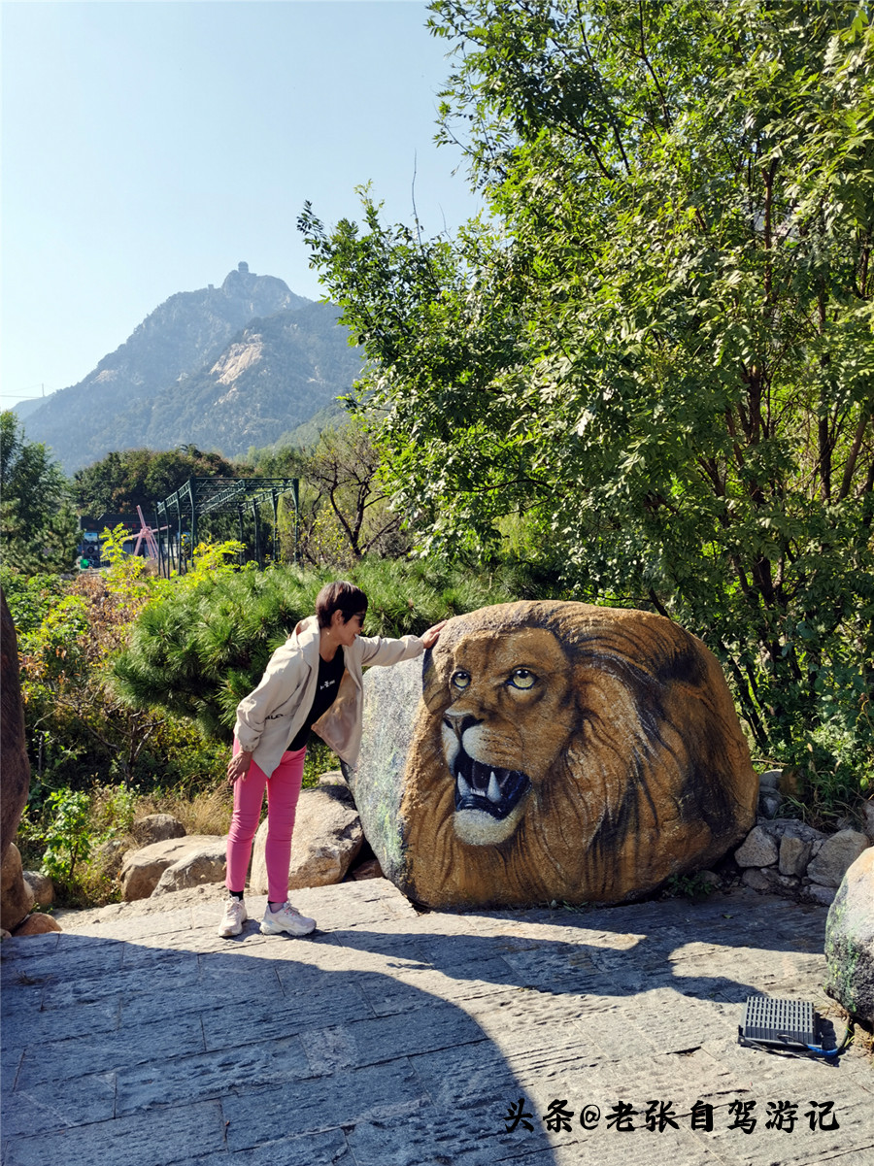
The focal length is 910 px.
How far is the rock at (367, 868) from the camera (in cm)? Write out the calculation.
Edges: (351, 872), (381, 868)
True span ≈ 15.7 cm
Span in the image = √((381 - 351)² + (872 - 868)²) = 30 px
Depth = focal length × true span / span in the image = 910 × 15.7 / 30 = 476.2 cm
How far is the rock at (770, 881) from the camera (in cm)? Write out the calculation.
Edges: (741, 875), (798, 885)
True span ≈ 27.7 cm
Span in the image = √((798 - 741)² + (885 - 875)²) = 58 px
Depth = focal length × true span / span in the image = 910 × 27.7 / 58 = 434.6 cm
